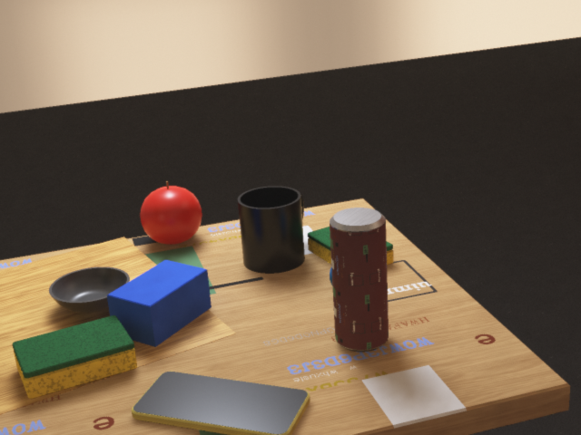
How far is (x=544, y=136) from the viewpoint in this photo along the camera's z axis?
13.637 feet

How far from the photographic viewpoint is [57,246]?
3301 millimetres

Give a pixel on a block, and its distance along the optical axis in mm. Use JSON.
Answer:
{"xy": [161, 301], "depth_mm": 892}

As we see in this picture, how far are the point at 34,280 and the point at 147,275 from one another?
0.194m

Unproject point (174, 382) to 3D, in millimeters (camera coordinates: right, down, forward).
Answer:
(-107, 153, 819)

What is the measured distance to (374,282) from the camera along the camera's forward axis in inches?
32.85

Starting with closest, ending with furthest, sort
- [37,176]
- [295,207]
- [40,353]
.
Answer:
1. [40,353]
2. [295,207]
3. [37,176]

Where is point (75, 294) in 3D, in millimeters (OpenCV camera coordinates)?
(-244, 88, 1006)

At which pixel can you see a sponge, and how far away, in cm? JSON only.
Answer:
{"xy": [73, 356], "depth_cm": 83.3}

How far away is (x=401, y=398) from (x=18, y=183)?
3499 mm

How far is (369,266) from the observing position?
32.53 inches

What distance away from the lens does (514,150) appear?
13.090 feet

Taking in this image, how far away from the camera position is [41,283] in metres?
1.055

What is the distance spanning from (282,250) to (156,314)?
0.198m

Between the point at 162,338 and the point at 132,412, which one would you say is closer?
the point at 132,412

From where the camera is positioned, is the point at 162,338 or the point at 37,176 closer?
the point at 162,338

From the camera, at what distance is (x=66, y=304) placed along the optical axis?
951 mm

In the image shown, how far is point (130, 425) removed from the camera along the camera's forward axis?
775 mm

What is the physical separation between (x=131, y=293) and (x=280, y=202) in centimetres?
24.9
